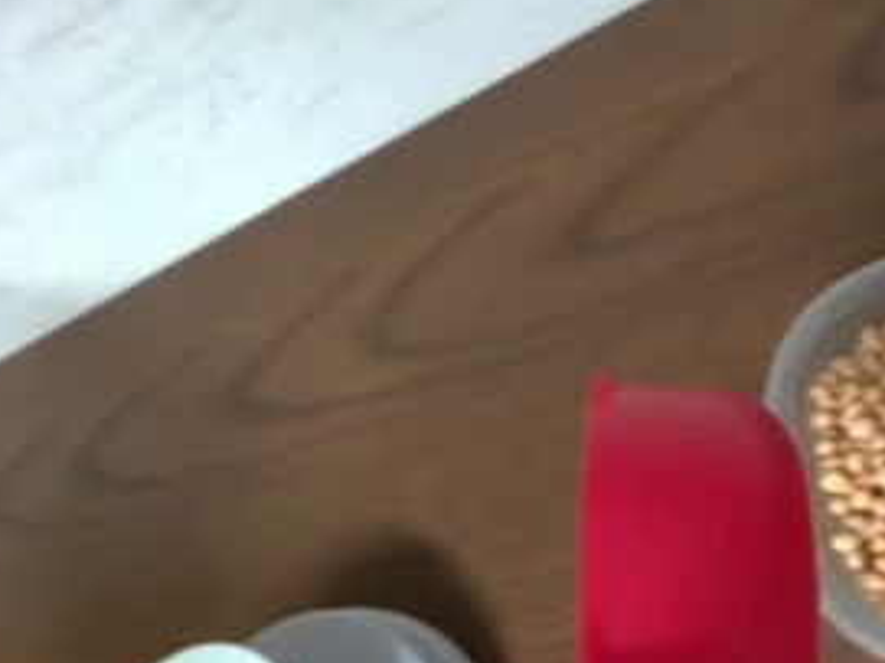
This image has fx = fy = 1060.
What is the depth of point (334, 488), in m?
0.483
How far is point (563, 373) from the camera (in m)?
0.438
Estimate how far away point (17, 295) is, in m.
0.598
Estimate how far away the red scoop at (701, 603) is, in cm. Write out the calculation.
Actual span ≈ 2.5 cm
Edge pixels: (583, 600), (814, 606)
Apparent span = sqrt((814 - 583)^2 + (606 - 600)^2) = 231 px
Depth = focal length * actual span / apparent span = 1060 * 2.5 / 231 = 11.5 cm
